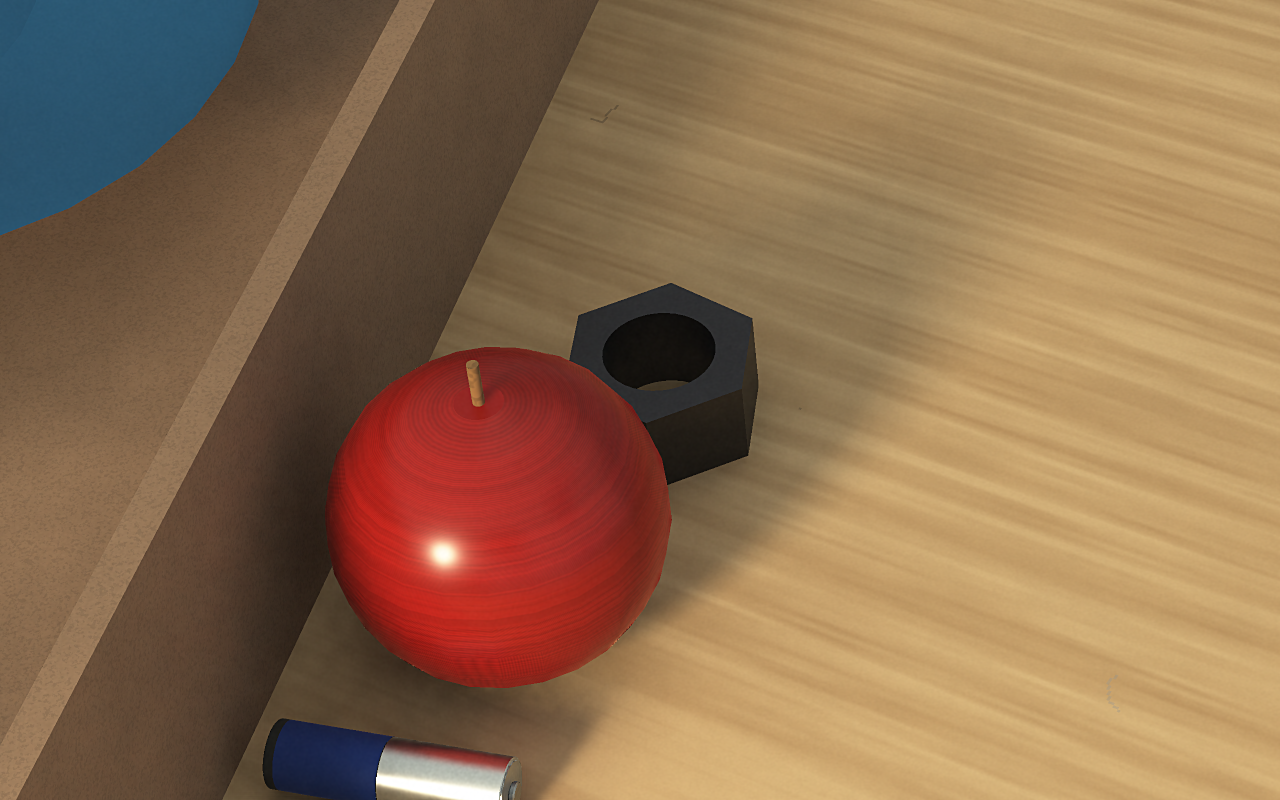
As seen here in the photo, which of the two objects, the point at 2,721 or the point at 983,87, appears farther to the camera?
the point at 983,87

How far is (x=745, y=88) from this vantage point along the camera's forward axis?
2.764 feet

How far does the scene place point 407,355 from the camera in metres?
0.767

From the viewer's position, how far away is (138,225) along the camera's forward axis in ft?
2.695

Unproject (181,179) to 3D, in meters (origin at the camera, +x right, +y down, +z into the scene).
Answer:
(-0.110, -0.053, 0.832)

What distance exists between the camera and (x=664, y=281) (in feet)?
2.606

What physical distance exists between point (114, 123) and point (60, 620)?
0.123m

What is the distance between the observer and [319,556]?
2.394 ft

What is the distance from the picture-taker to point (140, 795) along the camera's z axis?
65.2cm

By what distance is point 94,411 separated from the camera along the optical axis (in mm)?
776

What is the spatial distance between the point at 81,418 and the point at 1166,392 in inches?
9.49

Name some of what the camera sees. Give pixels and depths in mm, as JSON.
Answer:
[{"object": "battery", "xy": [382, 766], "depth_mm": 678}]

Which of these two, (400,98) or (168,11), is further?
(168,11)

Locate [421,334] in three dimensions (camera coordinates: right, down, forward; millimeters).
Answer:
(-49, -15, 775)

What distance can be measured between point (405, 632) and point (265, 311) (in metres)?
0.070

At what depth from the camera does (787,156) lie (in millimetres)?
822

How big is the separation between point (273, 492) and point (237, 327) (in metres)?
0.037

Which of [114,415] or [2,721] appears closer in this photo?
[2,721]
